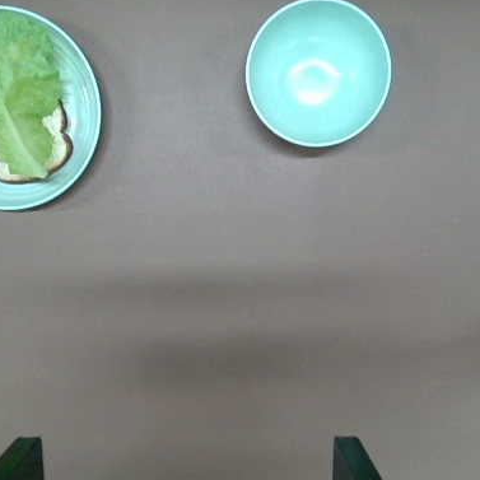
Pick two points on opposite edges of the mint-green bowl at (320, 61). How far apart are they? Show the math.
Real size ≈ 13.6 cm
Opposite edges: (246, 71), (390, 71)
Size in pixels = 390 - 246 = 144 px
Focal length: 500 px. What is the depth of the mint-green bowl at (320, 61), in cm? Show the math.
Depth = focal length × real size / size in pixels = 500 × 13.6 / 144 = 47.2 cm
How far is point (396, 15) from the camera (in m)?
0.501
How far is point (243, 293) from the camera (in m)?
0.544
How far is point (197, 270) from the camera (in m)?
0.541
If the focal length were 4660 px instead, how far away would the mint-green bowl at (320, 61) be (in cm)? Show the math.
Depth = focal length × real size / size in pixels = 4660 × 13.6 / 144 = 440.1 cm
